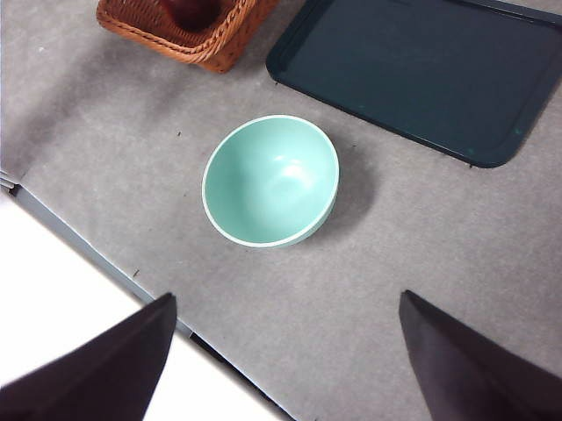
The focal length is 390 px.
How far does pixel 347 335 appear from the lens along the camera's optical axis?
322mm

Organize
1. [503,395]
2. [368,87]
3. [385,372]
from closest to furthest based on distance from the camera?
1. [503,395]
2. [385,372]
3. [368,87]

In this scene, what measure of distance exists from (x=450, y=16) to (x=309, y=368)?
1.181 ft

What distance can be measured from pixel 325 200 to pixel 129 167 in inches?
9.25

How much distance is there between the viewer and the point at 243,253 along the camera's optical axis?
0.374 m

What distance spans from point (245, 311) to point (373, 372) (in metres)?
0.119

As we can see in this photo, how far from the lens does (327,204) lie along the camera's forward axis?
312mm

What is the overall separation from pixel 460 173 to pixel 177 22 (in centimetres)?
35.0

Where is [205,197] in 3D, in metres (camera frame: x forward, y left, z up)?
(0.343, 0.071, 0.010)

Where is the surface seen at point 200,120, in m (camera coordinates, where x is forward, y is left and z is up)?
(0.443, 0.098, 0.099)

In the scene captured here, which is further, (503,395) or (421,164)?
(421,164)

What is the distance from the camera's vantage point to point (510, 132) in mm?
337

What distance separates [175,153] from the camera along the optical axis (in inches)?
17.19

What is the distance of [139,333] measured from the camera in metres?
0.096

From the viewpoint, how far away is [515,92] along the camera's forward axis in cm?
35.0

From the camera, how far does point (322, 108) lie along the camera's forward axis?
40.5 centimetres
